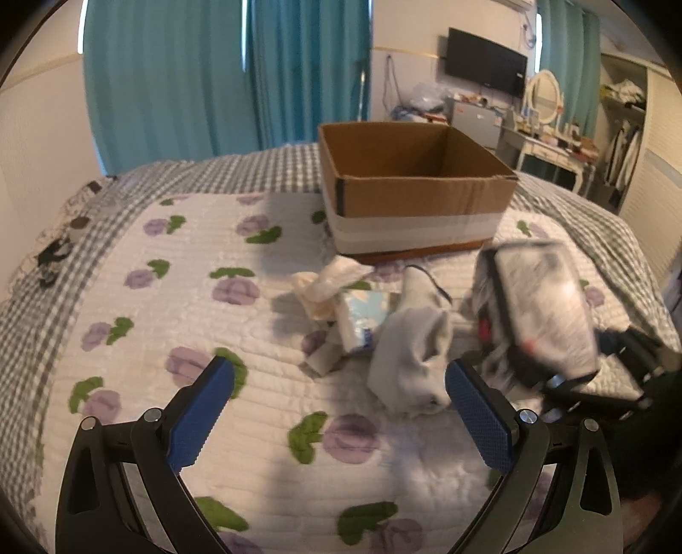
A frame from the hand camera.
distance the surface at (524, 287) to the surface at (138, 296) = 36 centimetres.
the surface at (138, 296)/the surface at (179, 269) closer to camera = The surface at (138, 296).
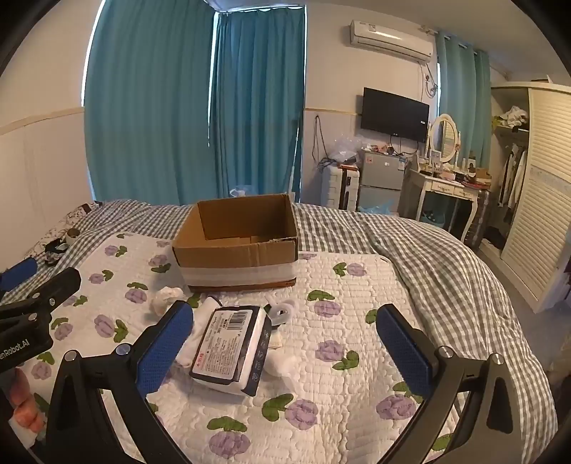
distance the surface at (220, 61) to the surface at (255, 123) = 82 centimetres.
the surface at (163, 328)/the surface at (332, 344) closer to camera = The surface at (163, 328).
